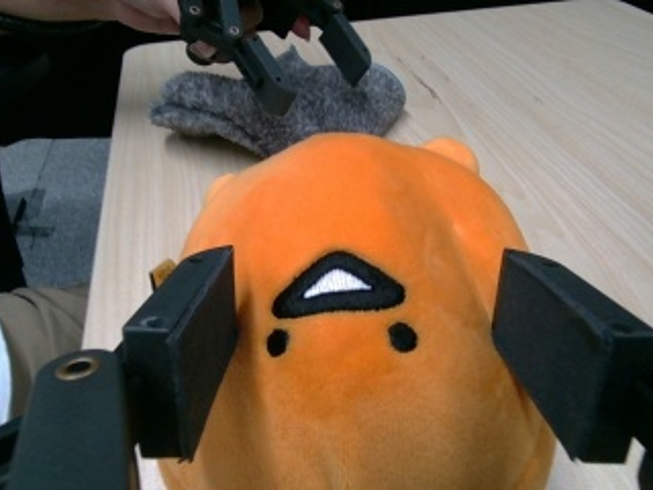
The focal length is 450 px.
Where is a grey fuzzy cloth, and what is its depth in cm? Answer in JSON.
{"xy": [209, 107], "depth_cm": 30.0}
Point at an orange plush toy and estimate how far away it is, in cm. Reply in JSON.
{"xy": [372, 399], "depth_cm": 8.2}
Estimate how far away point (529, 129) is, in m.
0.338
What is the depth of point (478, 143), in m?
0.325
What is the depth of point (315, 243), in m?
0.094
